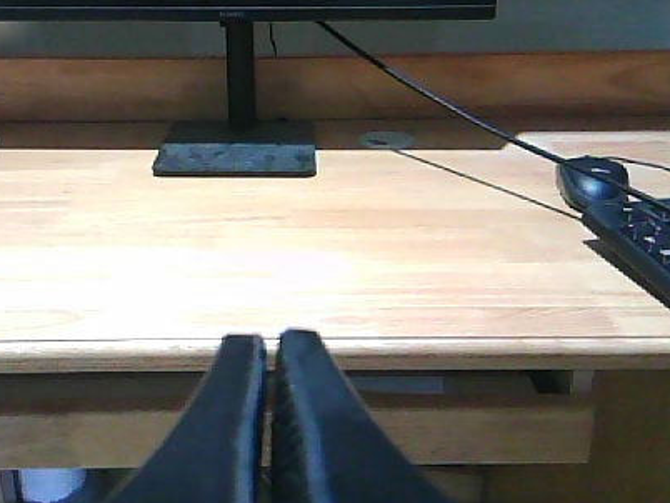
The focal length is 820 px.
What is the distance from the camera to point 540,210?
2.583 feet

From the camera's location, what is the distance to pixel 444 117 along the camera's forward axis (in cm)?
103.9

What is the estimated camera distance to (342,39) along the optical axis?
0.955 metres

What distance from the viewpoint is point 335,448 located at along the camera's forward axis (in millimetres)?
87

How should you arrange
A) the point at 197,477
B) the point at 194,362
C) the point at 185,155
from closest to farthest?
the point at 197,477
the point at 194,362
the point at 185,155

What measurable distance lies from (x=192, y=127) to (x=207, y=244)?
0.308 m

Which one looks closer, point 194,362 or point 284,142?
point 194,362

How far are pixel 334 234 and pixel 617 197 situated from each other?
263 millimetres

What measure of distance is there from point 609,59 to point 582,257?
0.440 m

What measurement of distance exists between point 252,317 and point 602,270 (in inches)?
11.22

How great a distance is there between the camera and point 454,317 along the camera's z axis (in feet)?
1.991

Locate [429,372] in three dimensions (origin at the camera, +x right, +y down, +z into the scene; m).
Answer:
(0.068, 0.086, 0.608)

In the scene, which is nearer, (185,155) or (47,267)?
(47,267)

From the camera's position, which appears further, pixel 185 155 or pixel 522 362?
pixel 185 155

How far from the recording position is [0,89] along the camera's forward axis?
978 mm

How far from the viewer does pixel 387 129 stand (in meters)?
0.994

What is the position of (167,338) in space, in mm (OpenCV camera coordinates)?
(-114, 60, 566)

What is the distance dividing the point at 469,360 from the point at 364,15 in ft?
1.306

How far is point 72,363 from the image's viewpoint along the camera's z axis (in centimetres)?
55.8

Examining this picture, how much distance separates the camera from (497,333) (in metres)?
0.590

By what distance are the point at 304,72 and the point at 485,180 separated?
0.282 meters

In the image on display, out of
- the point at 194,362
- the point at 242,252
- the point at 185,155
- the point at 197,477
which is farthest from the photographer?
the point at 185,155

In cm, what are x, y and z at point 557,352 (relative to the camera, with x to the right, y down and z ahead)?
(15.1, 6.8, 58.5)
